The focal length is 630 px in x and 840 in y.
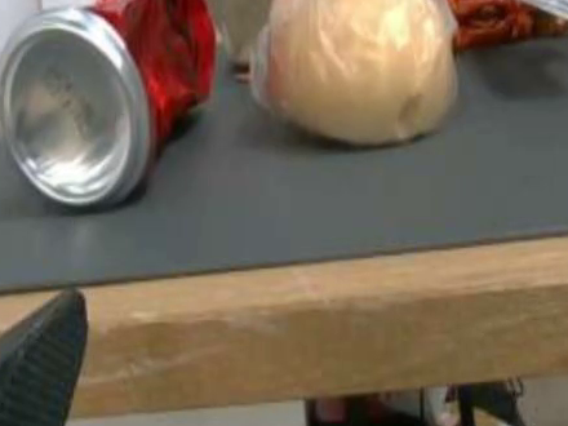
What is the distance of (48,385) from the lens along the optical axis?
4.05 inches

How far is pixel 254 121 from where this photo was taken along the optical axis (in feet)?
1.013

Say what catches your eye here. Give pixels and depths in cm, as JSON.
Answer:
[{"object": "can", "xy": [98, 92], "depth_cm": 21.2}]

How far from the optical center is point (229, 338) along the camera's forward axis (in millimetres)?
162

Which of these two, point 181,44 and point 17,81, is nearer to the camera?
point 17,81

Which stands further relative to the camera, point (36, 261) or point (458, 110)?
point (458, 110)

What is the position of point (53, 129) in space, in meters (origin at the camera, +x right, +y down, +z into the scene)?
(-0.079, -0.021, 0.219)

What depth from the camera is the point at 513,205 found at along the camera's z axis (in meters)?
0.192

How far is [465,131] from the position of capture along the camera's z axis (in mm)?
262

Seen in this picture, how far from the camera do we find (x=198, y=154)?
27.6 centimetres

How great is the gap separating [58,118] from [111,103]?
0.067 feet

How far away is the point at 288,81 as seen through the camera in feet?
0.843

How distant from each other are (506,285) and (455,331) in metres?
0.015

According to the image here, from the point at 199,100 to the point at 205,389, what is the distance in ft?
0.568

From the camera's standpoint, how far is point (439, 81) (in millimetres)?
256

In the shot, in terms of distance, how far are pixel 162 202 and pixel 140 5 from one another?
0.203ft

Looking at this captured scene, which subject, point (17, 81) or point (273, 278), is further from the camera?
point (17, 81)

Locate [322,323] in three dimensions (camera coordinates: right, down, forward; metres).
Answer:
(0.010, 0.021, 0.160)
